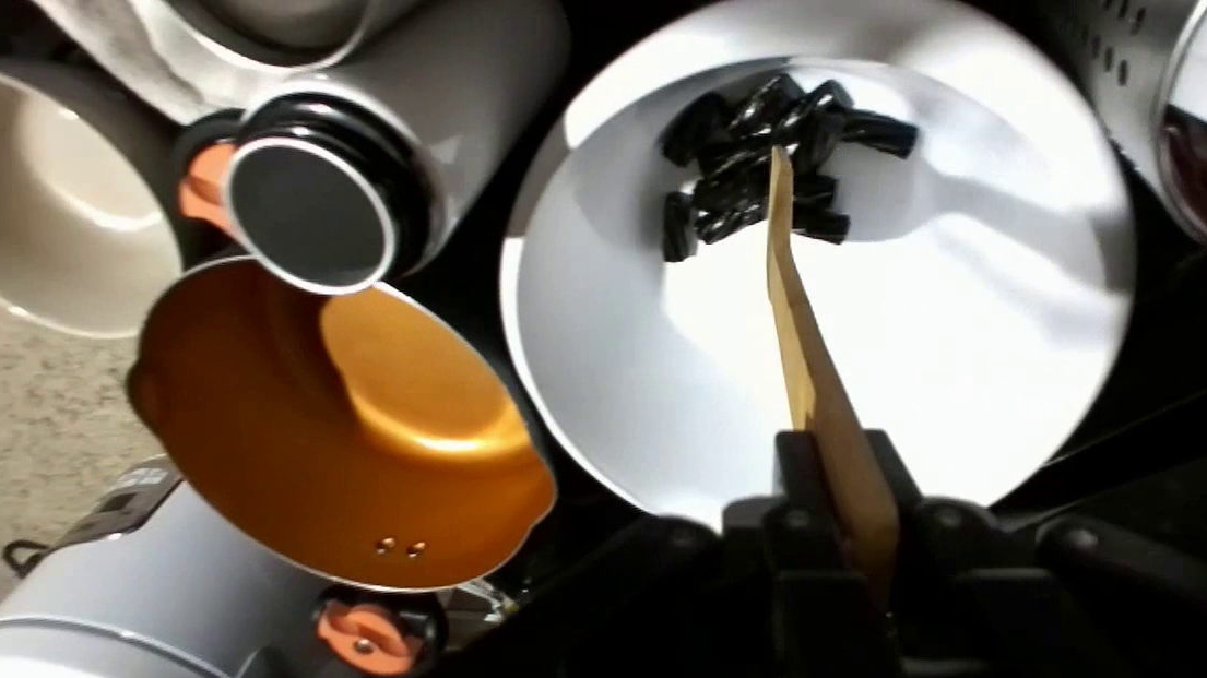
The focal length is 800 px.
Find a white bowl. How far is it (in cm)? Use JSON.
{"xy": [969, 293], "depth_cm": 42.2}
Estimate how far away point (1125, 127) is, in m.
0.26
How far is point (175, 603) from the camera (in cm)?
56.9
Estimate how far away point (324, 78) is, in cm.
24.8
